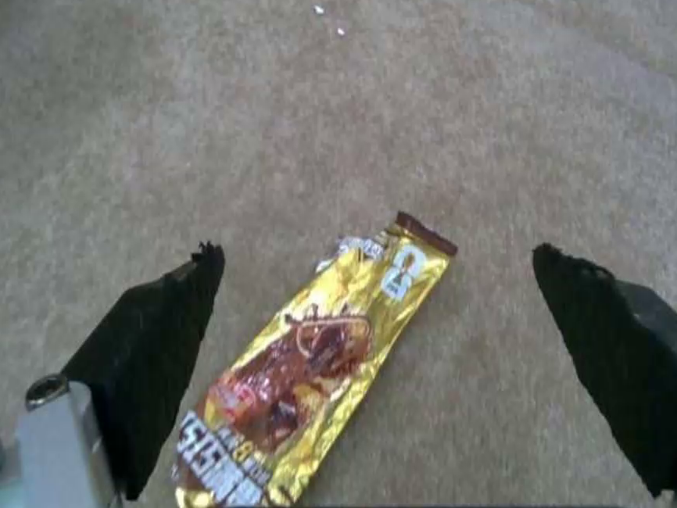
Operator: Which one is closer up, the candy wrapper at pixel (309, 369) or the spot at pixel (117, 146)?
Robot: candy wrapper at pixel (309, 369)
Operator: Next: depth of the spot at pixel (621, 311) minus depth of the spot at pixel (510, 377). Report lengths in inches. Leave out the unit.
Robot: -6.4
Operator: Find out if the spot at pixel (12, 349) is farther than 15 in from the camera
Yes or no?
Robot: no
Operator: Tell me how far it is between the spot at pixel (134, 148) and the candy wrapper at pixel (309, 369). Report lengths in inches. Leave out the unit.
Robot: 7.6
